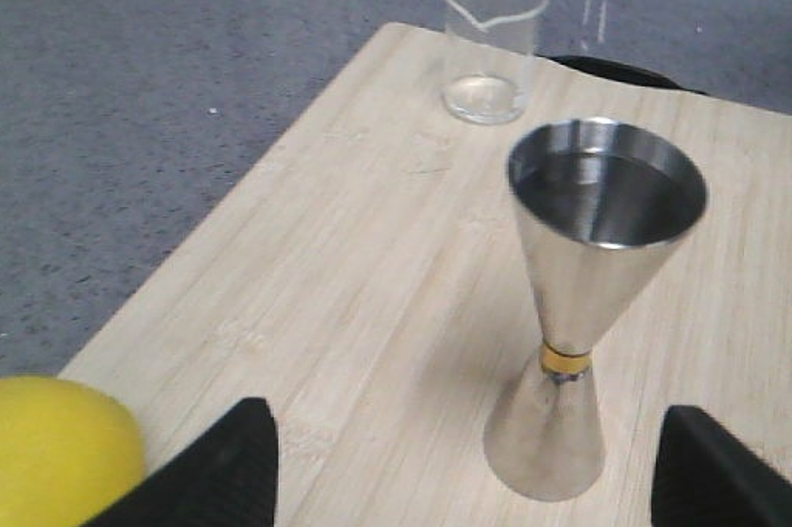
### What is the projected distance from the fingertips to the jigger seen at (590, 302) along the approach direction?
Estimated 6.9 centimeters.

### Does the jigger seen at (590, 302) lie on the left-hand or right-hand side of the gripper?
The answer is right.

